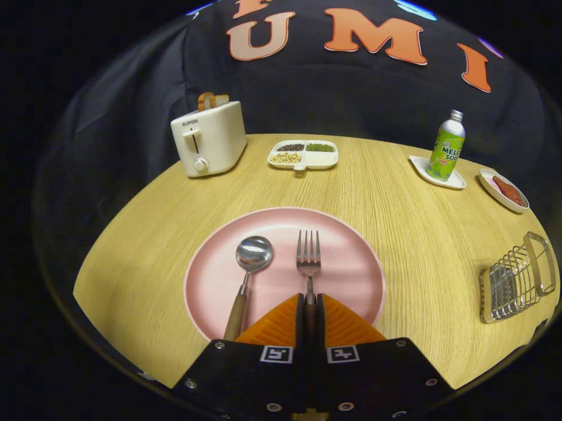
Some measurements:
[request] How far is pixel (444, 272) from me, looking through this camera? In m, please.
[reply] 0.164 meters
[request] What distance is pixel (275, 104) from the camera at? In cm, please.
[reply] 67.2 centimeters
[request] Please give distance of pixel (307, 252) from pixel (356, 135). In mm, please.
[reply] 637 millimeters
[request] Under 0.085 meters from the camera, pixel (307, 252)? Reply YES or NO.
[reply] NO
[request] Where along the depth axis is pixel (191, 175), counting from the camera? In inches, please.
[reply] 16.3 inches
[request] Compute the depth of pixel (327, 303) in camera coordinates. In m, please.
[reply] 0.117 meters
